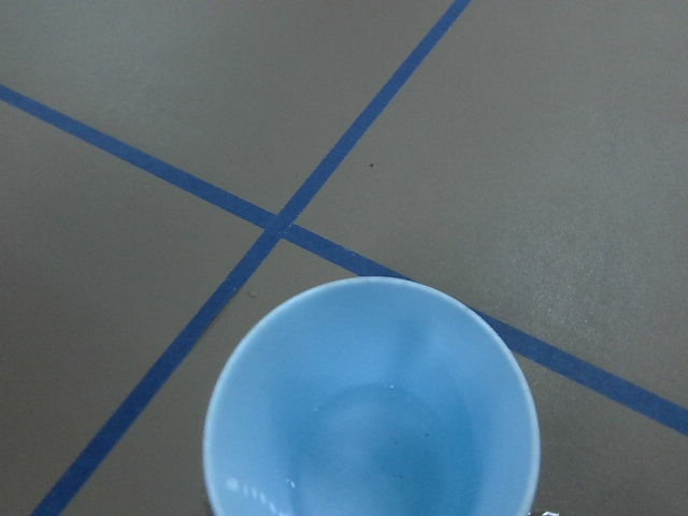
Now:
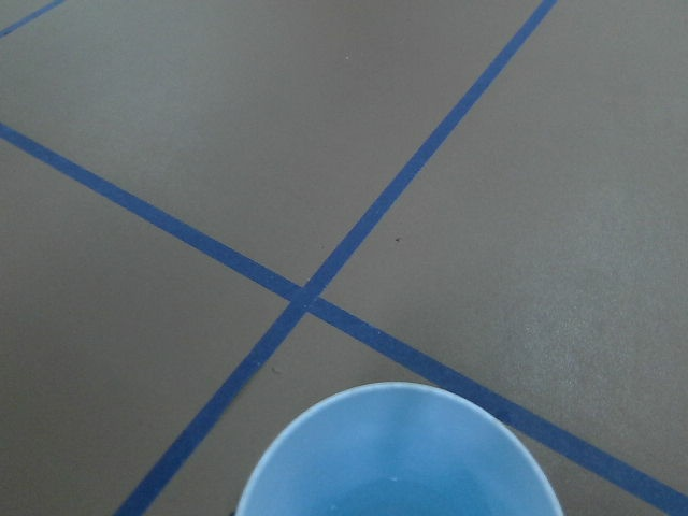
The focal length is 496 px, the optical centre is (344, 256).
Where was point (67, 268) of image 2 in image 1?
[39, 206]
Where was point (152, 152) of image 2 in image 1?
[120, 89]
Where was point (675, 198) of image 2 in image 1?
[650, 113]
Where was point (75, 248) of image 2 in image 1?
[46, 187]
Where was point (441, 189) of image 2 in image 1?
[415, 114]
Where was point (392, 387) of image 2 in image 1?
[353, 281]
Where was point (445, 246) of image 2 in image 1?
[419, 169]
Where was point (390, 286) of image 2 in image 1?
[364, 210]
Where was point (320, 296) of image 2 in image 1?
[295, 222]
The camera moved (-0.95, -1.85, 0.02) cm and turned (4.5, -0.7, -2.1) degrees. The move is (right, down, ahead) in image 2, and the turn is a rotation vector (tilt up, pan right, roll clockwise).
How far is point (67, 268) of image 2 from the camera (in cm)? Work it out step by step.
Match in image 1: (39, 206)
Lens distortion: small
With the camera's turn undone = (39, 206) rotated by (-4.5, 0.7, 2.1) degrees = (50, 234)
Parallax in y = 234 - 268 = -34 px
Pixels from centre = 234 - 256 = -22 px
Depth = (focal length * move down - pixels from centre * move ahead) / parallax = (496 * (-1.85) - (-22) * 0.02) / (-34) = (-917.6 - (-0.44)) / (-34) = -917.16 / (-34) = 27.0 cm
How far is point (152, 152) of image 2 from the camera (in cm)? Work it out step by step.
Match in image 1: (120, 89)
Lens distortion: small
With the camera's turn undone = (120, 89) rotated by (-4.5, 0.7, 2.1) degrees = (138, 124)
Parallax in y = 124 - 152 = -28 px
Pixels from centre = 124 - 256 = -132 px
Depth = (focal length * move down - pixels from centre * move ahead) / parallax = (496 * (-1.85) - (-132) * 0.02) / (-28) = (-917.6 - (-2.64)) / (-28) = -914.96 / (-28) = 32.7 cm
